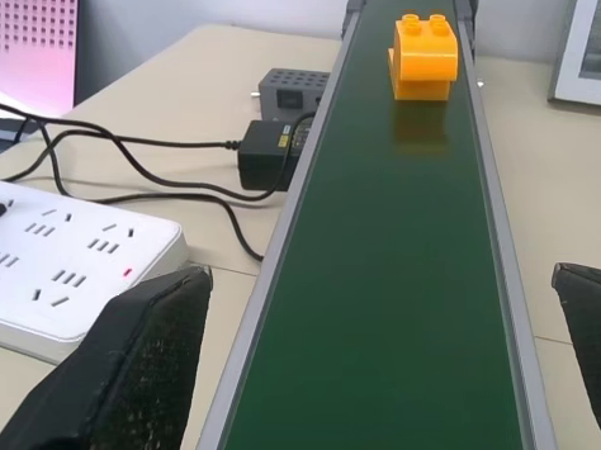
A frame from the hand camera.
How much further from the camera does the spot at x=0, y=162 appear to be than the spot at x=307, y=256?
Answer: 8.4 in
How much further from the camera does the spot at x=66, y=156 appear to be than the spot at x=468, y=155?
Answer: 6.2 in
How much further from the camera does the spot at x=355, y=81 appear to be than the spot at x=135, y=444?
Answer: 10.9 in
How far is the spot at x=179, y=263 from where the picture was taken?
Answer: 11.6 in
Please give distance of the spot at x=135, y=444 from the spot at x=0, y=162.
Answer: 16.4 in
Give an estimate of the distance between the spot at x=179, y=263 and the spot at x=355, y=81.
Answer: 6.6 in
